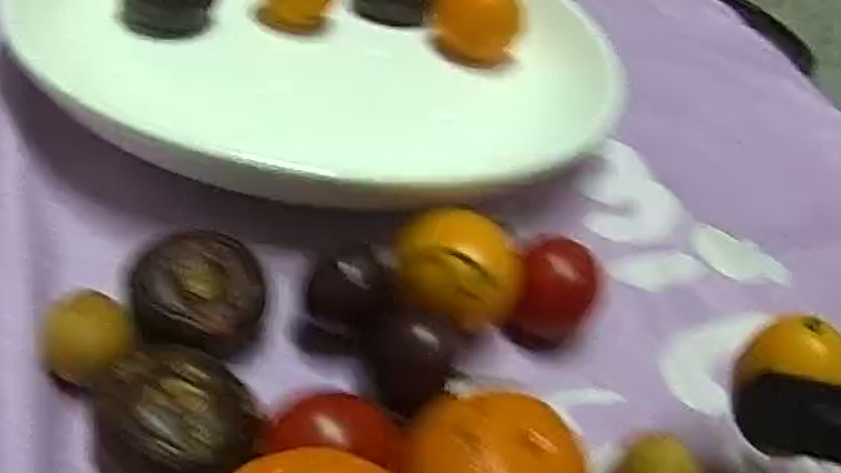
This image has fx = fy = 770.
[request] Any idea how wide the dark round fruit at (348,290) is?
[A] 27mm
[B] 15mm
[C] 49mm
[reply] [A] 27mm
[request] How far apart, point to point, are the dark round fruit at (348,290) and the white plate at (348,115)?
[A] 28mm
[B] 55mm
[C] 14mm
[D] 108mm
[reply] [D] 108mm
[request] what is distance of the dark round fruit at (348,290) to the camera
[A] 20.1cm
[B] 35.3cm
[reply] [A] 20.1cm
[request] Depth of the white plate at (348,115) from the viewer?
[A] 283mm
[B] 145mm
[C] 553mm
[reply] [A] 283mm
